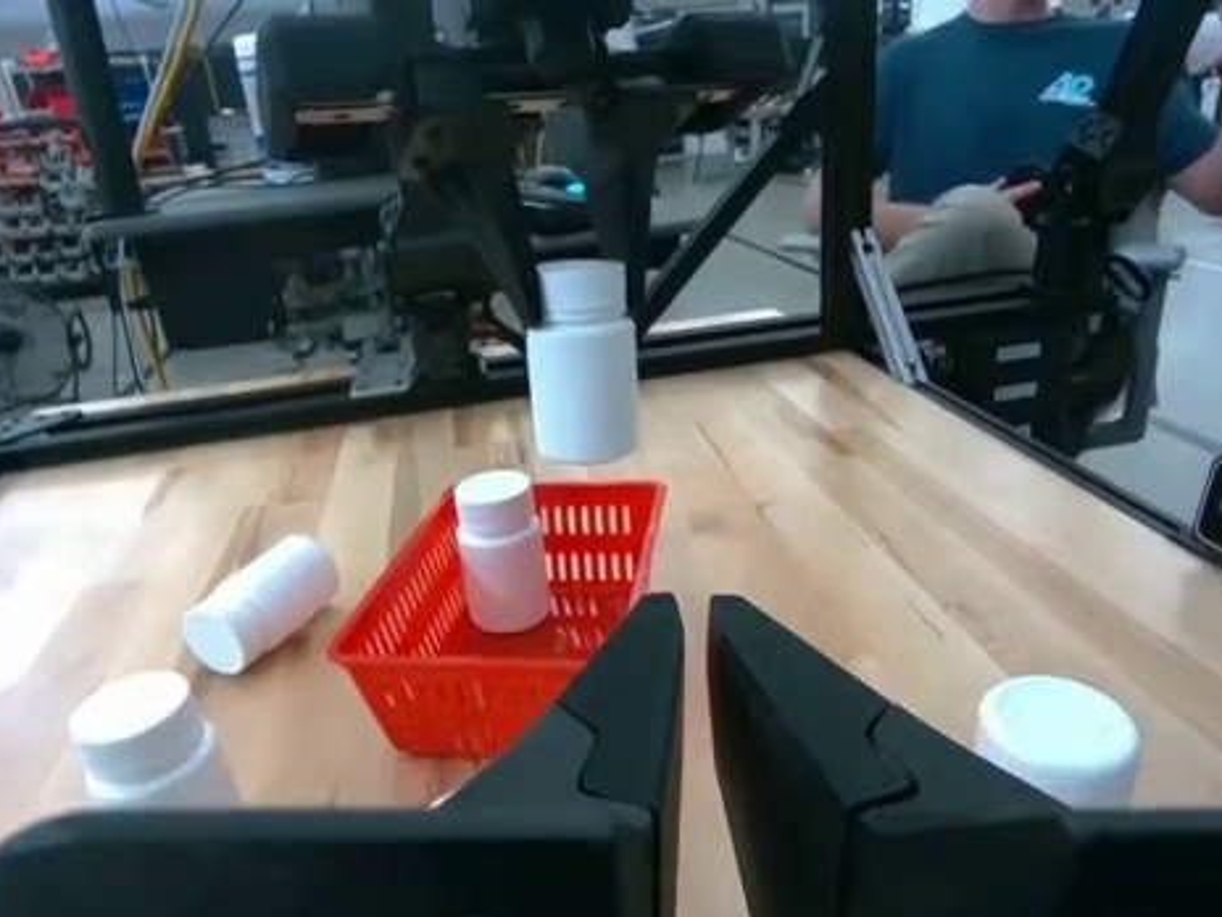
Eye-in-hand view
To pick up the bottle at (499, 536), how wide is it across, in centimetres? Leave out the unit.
3.7
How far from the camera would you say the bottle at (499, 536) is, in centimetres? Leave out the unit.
39.4
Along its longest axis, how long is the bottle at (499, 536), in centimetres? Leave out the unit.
7.7
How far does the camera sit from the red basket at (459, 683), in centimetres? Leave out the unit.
32.5
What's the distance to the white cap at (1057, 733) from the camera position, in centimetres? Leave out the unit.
23.3
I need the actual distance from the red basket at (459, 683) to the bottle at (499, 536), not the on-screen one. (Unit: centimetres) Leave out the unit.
8.7
